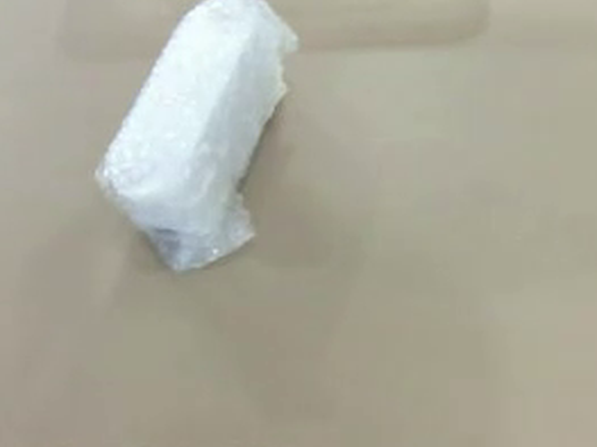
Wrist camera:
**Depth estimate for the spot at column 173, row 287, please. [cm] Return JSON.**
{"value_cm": 48.8}

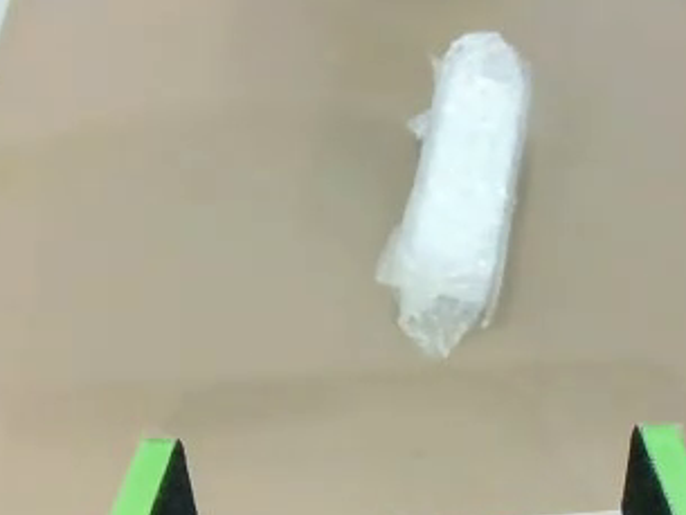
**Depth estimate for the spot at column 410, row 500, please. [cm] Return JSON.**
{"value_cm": 47.1}

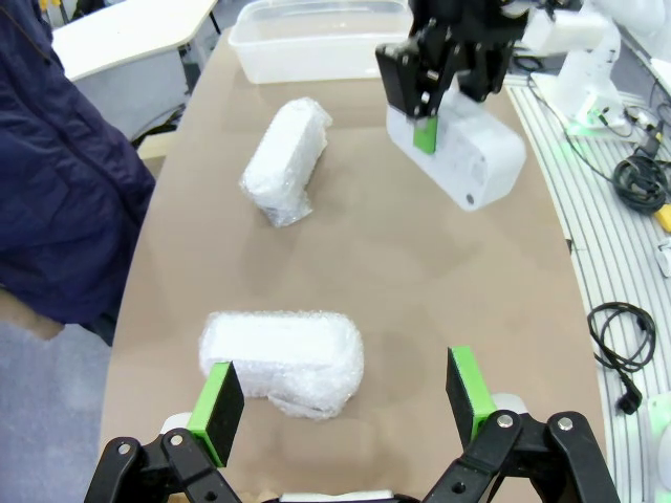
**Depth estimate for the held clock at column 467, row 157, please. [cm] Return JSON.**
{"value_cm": 28.6}

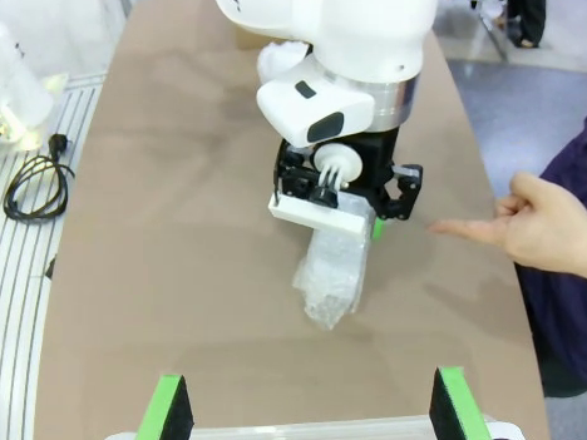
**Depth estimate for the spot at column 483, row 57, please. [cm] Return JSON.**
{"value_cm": 215.1}

